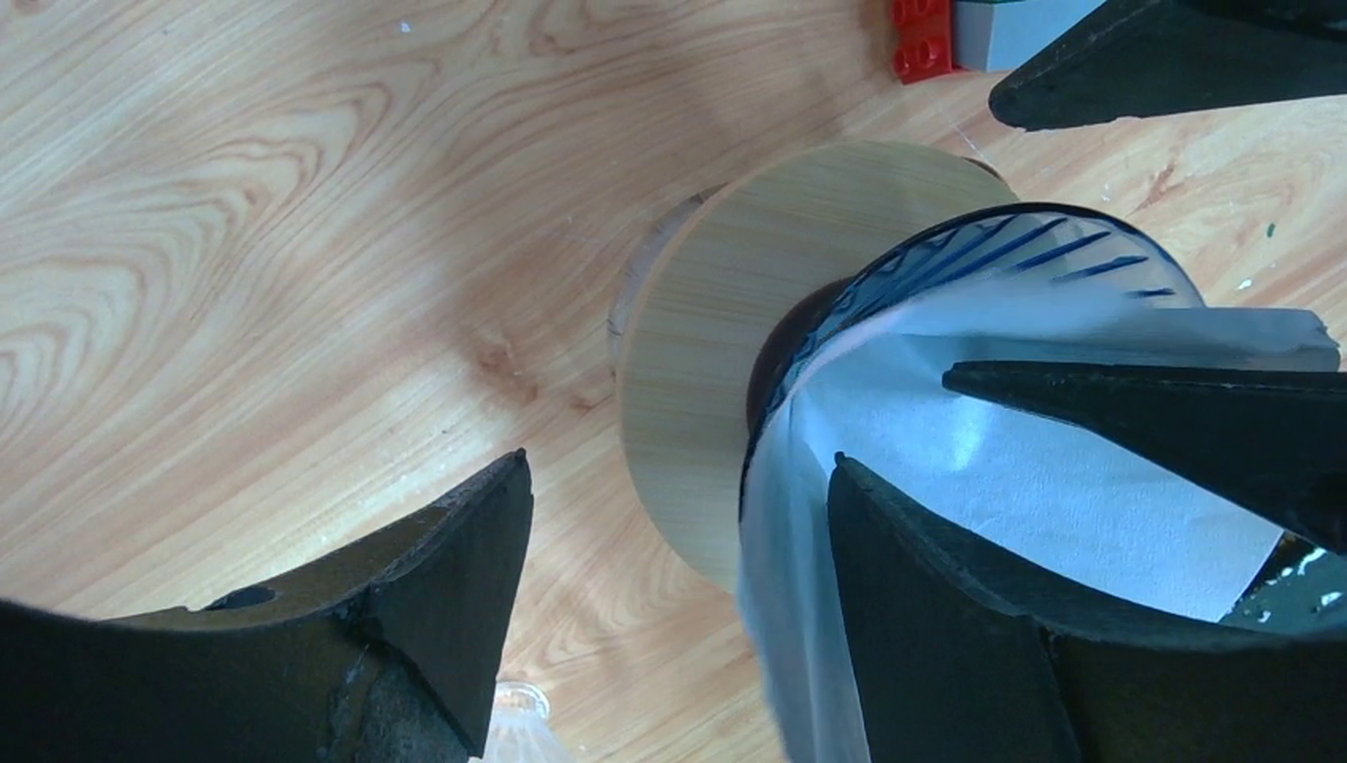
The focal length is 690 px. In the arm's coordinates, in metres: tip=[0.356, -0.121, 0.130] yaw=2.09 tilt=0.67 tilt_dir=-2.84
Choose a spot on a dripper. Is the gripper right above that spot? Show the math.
Dripper: at (1015, 253)
Spot straight below the gripper: (671, 451)
Offset right in the picture ≈ 0.051 m
Offset up in the picture ≈ 0.048 m
Picture right, in the arm's axes = (cos(yaw), sin(yaw)) = (cos(2.09), sin(2.09)) = (-0.496, 0.868)
Picture up, in the arm's axes = (-sin(yaw), cos(yaw)) = (-0.868, -0.496)
Move = offset right × picture right + offset up × picture up = 0.051 × (-0.496, 0.868) + 0.048 × (-0.868, -0.496) = (-0.067, 0.020) m
New position = tip + move = (0.356, -0.121) + (-0.067, 0.020) = (0.289, -0.101) m
Length of the move = √((-0.067)² + 0.020²) = 0.070 m
Lined up (within 0.02 m)? 0.070 ≥ 0.02, so no
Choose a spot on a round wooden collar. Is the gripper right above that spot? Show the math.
Round wooden collar: at (715, 382)
Spot straight below the gripper: (671, 451)
Offset right in the picture ≈ 0.010 m
Offset up in the picture ≈ 0.016 m
Picture right, in the arm's axes = (cos(yaw), sin(yaw)) = (cos(2.09), sin(2.09)) = (-0.496, 0.868)
Picture up, in the arm's axes = (-sin(yaw), cos(yaw)) = (-0.868, -0.496)
Move = offset right × picture right + offset up × picture up = 0.010 × (-0.496, 0.868) + 0.016 × (-0.868, -0.496) = (-0.019, 0.001) m
New position = tip + move = (0.356, -0.121) + (-0.019, 0.001) = (0.337, -0.120) m
Length of the move = √((-0.019)² + 0.001²) = 0.019 m
Lined up (within 0.02 m)? 0.019 < 0.02, so yes
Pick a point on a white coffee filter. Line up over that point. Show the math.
White coffee filter: at (1047, 477)
Spot straight below the gripper: (671, 451)
Offset right in the picture ≈ 0.073 m
Offset up in the picture ≈ 0.002 m
Picture right, in the arm's axes = (cos(yaw), sin(yaw)) = (cos(2.09), sin(2.09)) = (-0.496, 0.868)
Picture up, in the arm's axes = (-sin(yaw), cos(yaw)) = (-0.868, -0.496)
Move = offset right × picture right + offset up × picture up = 0.073 × (-0.496, 0.868) + 0.002 × (-0.868, -0.496) = (-0.038, 0.062) m
New position = tip + move = (0.356, -0.121) + (-0.038, 0.062) = (0.318, -0.059) m
Length of the move = √((-0.038)² + 0.062²) = 0.073 m
Already lined up (within 0.02 m)? 0.073 ≥ 0.02, so no
